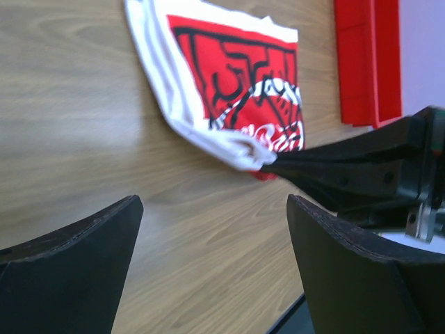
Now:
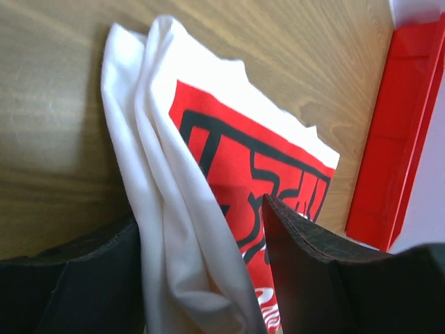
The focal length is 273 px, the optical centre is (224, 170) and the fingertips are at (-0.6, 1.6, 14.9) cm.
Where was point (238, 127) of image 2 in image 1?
[204, 29]
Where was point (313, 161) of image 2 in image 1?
[272, 40]
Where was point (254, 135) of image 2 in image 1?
[216, 31]
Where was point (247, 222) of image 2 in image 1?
[231, 83]
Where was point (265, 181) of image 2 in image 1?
[239, 59]
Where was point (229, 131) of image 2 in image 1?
[199, 32]
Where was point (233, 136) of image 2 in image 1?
[204, 34]
